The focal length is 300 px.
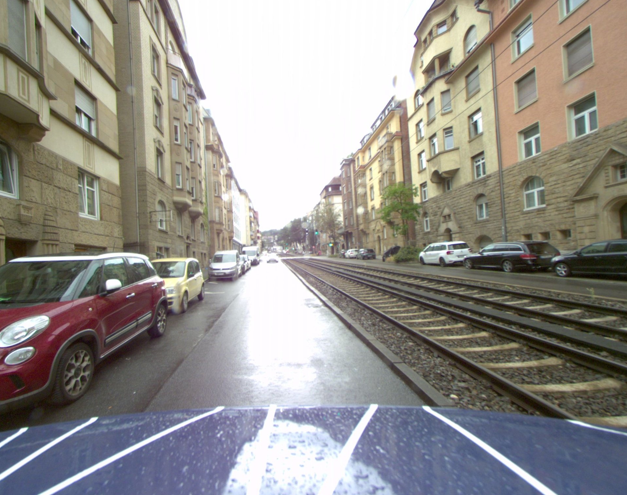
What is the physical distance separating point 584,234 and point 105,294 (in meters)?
21.4

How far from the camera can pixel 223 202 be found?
3781 centimetres

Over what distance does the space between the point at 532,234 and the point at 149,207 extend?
77.6 feet

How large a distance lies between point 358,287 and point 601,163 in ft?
43.7

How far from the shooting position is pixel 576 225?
17.9 m

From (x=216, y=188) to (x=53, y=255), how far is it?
105 ft

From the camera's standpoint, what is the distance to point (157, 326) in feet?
17.5

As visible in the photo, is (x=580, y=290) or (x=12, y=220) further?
(x=580, y=290)

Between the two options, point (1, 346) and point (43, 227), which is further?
point (43, 227)

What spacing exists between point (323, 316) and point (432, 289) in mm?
6435

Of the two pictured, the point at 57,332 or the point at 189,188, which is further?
the point at 189,188

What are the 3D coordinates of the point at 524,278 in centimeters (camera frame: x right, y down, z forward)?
(886, 138, 1419)

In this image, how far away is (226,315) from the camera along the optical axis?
794 cm

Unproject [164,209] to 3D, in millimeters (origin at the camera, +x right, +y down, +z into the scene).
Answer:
(-9848, -2495, 18365)

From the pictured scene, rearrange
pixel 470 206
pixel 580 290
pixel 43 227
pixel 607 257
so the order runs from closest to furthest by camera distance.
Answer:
pixel 43 227, pixel 580 290, pixel 607 257, pixel 470 206

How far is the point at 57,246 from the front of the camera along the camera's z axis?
8.47 meters

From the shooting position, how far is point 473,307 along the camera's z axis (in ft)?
27.8

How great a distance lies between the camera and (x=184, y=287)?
795 cm

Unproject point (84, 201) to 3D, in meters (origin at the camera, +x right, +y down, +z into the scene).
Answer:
(-8.66, -1.75, 10.19)

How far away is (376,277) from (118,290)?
45.0 ft

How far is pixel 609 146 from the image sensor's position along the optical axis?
16.3 meters

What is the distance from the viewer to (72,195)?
30.5 feet

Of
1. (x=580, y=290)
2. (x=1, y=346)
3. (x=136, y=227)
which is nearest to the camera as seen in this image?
(x=1, y=346)
